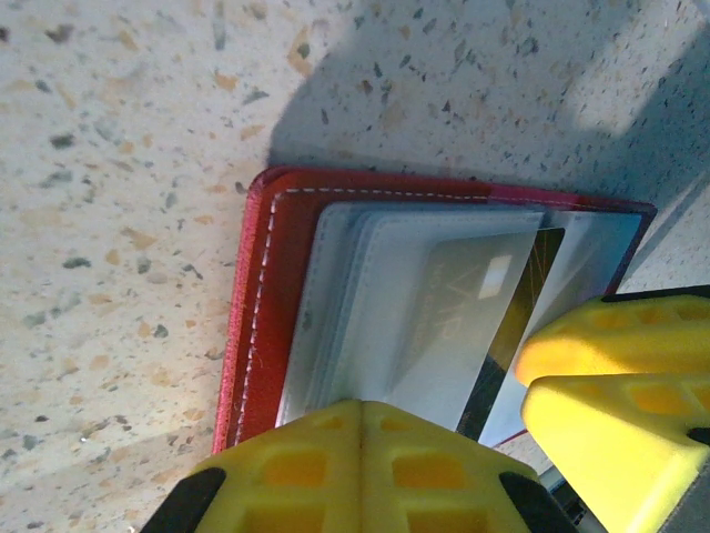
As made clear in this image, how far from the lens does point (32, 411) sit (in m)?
0.062

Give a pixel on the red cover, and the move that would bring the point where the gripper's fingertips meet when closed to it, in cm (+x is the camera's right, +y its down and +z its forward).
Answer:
(257,322), offset (-1.7, -2.5, -2.1)

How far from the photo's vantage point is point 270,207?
65 mm

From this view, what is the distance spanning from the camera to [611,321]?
0.137 meters

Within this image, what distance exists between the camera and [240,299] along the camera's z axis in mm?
70

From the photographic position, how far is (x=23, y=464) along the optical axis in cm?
6.5

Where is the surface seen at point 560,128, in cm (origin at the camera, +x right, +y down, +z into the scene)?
(5.2, -3.5, 10.9)

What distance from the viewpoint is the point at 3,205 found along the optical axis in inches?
1.92

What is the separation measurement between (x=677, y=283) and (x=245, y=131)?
11.77 inches

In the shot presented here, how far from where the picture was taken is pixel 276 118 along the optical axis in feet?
0.208

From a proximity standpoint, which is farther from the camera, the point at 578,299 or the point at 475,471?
the point at 578,299

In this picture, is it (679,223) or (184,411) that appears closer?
(184,411)

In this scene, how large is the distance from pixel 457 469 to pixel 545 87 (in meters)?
0.083

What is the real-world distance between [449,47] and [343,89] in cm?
2.3

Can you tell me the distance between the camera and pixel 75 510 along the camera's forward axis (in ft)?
0.244

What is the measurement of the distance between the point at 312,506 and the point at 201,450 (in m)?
0.039

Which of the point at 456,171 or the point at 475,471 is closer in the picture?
the point at 475,471

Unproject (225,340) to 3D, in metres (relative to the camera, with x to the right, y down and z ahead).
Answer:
(-0.023, 0.013, 0.077)
